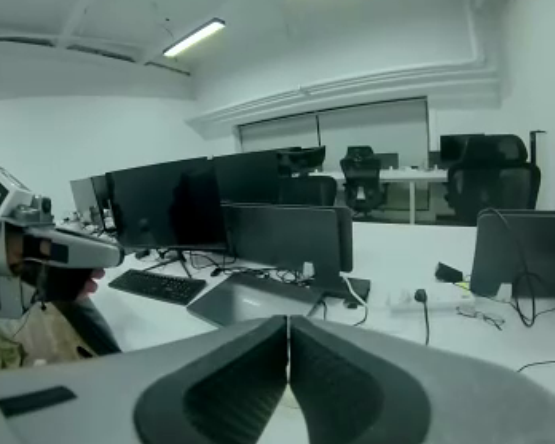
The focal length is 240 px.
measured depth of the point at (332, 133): 398 cm.
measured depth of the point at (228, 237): 105 cm.
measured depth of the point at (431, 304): 58 cm.
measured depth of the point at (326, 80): 305 cm.
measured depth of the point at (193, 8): 271 cm.
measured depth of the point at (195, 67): 464 cm.
